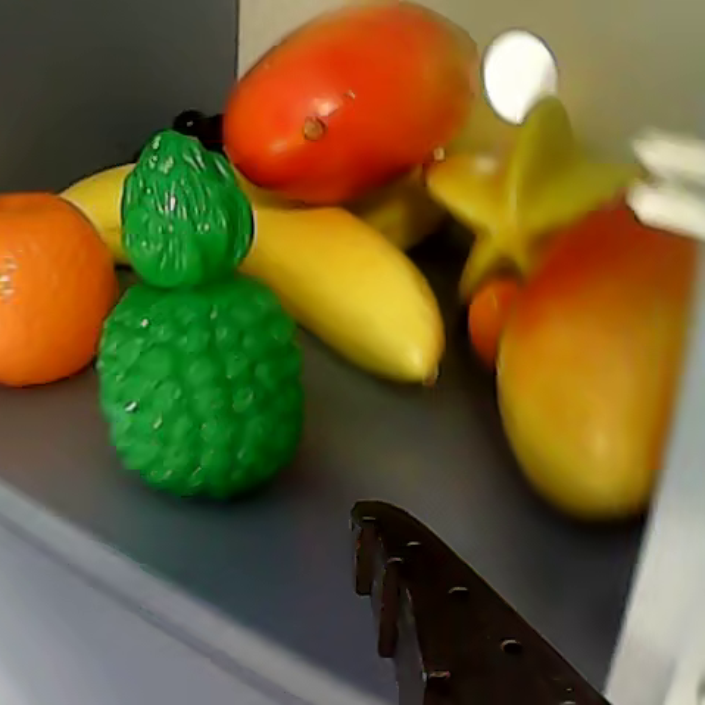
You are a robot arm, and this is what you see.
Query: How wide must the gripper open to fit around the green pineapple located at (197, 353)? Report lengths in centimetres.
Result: Approximately 4 centimetres.
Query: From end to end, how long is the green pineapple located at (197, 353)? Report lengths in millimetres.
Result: Estimated 71 millimetres.
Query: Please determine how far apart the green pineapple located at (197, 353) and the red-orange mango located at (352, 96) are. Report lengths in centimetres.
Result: It comes to 12 centimetres.
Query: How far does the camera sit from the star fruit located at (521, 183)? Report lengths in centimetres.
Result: The camera is 27 centimetres from the star fruit located at (521, 183).
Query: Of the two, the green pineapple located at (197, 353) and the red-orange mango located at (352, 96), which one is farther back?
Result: I think the red-orange mango.
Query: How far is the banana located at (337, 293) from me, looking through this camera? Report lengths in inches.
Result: Somewhere near 11 inches.
